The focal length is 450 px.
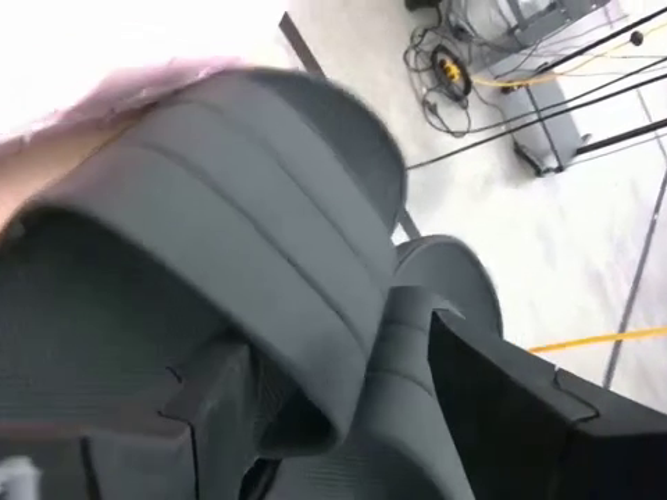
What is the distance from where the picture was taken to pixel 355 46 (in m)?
1.83

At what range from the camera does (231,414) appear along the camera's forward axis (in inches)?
2.93

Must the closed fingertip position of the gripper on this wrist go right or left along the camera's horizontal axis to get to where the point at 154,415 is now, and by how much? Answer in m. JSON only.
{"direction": "left", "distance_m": 0.026}

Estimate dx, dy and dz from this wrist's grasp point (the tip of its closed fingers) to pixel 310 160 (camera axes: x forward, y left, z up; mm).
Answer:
(18, 9, 44)

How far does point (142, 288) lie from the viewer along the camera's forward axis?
11.4 centimetres

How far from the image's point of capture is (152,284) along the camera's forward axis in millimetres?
113

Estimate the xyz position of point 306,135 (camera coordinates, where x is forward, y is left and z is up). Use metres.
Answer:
(0.130, 0.008, 0.033)

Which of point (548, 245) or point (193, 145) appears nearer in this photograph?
point (193, 145)

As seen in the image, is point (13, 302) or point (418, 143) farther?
point (418, 143)

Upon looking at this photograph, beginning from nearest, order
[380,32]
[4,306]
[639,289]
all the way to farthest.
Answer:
1. [4,306]
2. [380,32]
3. [639,289]

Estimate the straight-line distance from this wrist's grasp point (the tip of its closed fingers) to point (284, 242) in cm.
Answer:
2.6

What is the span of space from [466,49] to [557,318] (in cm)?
145.6

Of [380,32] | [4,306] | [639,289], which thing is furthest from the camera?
[639,289]

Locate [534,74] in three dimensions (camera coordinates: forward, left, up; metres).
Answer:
(2.445, -1.053, 0.928)

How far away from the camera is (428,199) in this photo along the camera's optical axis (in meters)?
1.93

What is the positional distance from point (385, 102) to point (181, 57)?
6.135 ft

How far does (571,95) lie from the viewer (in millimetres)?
2656

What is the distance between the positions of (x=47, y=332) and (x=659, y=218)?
14.428ft

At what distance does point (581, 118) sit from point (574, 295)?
1.05 meters

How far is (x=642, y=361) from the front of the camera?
2.87 meters

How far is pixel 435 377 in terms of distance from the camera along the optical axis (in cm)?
10.1

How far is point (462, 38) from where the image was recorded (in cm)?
229.7

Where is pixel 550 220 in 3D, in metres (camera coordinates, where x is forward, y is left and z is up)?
(2.567, -1.194, 0.165)

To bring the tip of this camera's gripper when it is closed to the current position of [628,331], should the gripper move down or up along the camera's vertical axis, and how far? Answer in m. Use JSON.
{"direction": "down", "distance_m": 0.485}

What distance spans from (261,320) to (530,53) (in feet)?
8.64

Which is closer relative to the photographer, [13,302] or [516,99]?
[13,302]

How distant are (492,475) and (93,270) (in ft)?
0.33
